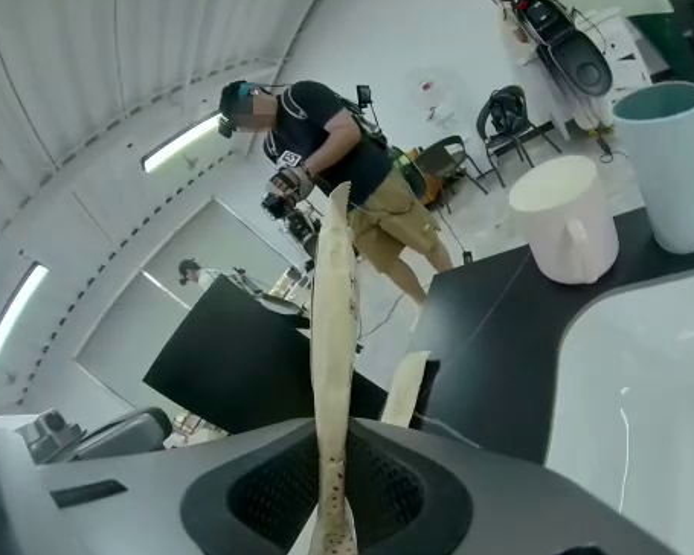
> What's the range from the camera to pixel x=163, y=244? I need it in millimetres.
Approximately 3038 millimetres.
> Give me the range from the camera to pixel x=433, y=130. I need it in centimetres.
Approximately 229 centimetres.
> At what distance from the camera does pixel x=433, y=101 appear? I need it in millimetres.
Approximately 2115 millimetres.
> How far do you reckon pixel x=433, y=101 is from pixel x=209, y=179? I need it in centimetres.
Approximately 356 centimetres.
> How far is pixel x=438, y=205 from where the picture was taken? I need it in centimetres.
Approximately 261 centimetres.
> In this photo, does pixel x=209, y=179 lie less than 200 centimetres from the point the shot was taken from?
No.
